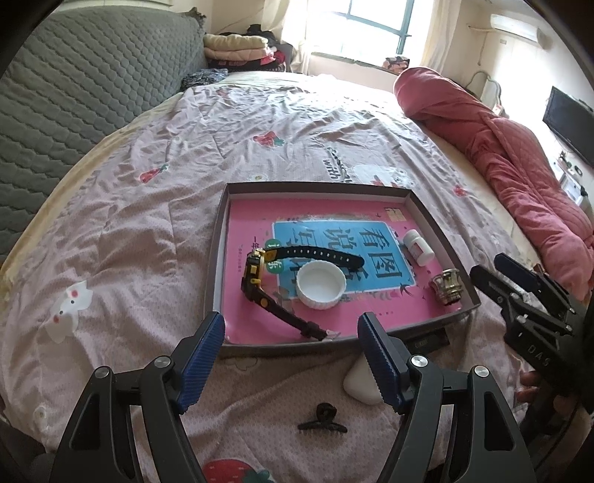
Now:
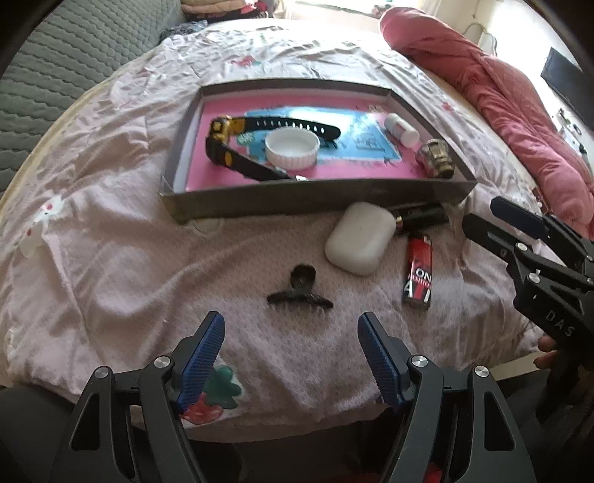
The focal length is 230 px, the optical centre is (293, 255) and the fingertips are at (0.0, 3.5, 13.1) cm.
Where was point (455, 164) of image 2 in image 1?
[464, 285]
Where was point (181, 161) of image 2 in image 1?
[215, 288]
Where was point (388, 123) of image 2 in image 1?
[406, 239]
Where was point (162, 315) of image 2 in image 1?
[215, 439]
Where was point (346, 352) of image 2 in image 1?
[354, 459]
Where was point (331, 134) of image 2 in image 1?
[356, 263]
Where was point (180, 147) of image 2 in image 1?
[214, 271]
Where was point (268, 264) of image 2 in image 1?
[298, 399]
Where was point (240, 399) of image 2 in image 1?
out of view
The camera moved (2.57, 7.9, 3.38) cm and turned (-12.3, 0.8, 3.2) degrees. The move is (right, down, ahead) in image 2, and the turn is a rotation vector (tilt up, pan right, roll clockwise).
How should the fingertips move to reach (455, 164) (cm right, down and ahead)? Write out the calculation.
In image 1: (464, 285)
Lens distortion: too large to triangulate
Depth ≈ 20.4 cm
Right of the camera ≈ 19.0 cm
Down from the camera ≈ -10.7 cm
From the fingertips = (right, down, depth) − fingertips = (19.0, -10.7, 20.4) − (0.0, 3.5, 13.1) = (19.0, -14.2, 7.3) cm
Between the fingers? no
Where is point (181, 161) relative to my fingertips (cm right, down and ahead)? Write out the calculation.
In image 1: (215, 288)
Lens distortion: too large to triangulate
Depth ≈ 18.3 cm
Right of the camera ≈ -10.4 cm
Down from the camera ≈ -8.7 cm
From the fingertips = (right, down, depth) − fingertips = (-10.4, -8.7, 18.3) − (0.0, 3.5, 13.1) = (-10.4, -12.2, 5.2) cm
Between the fingers? no
